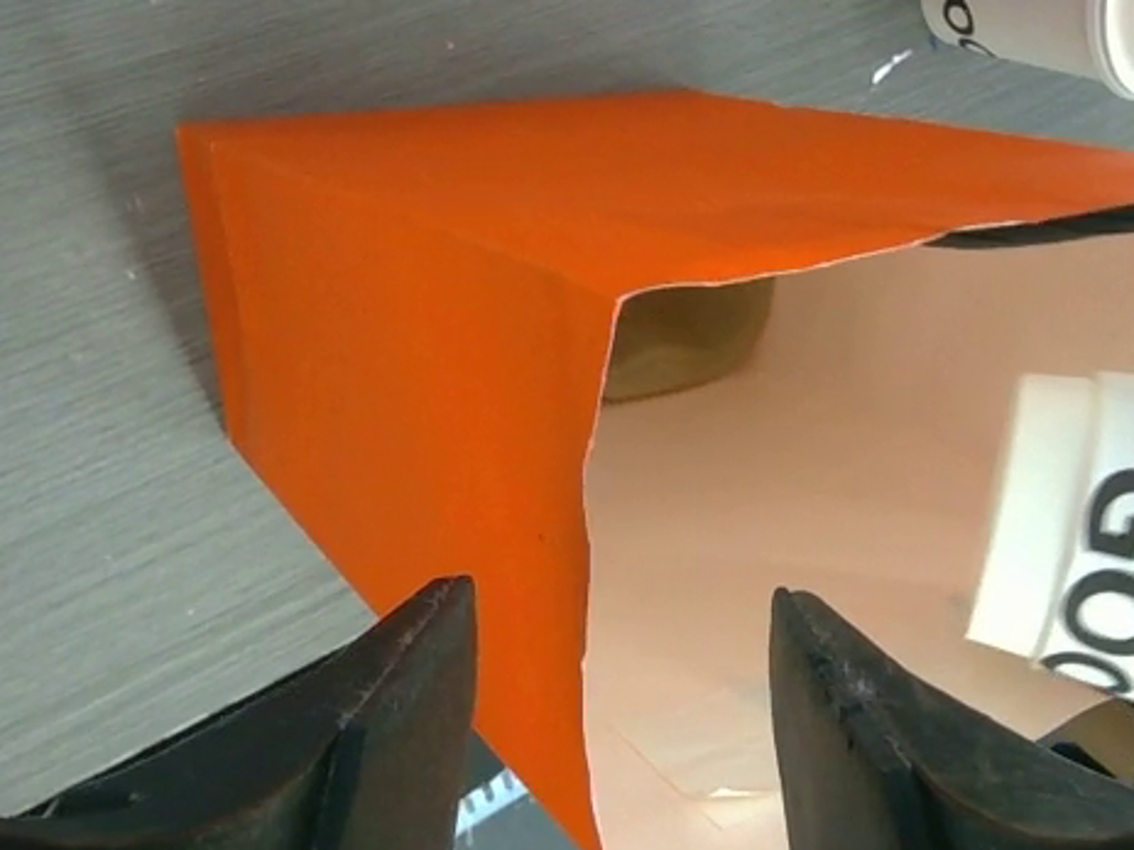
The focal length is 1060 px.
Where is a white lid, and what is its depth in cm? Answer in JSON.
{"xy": [1044, 466], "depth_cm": 21.5}
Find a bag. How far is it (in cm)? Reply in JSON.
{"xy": [432, 243], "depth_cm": 18.3}
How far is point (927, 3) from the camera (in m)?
0.49
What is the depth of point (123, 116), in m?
0.33
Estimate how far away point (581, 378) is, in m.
0.15
